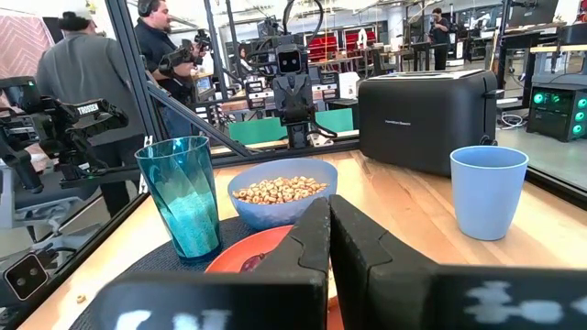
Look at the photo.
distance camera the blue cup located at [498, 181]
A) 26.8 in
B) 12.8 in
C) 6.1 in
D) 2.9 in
B)
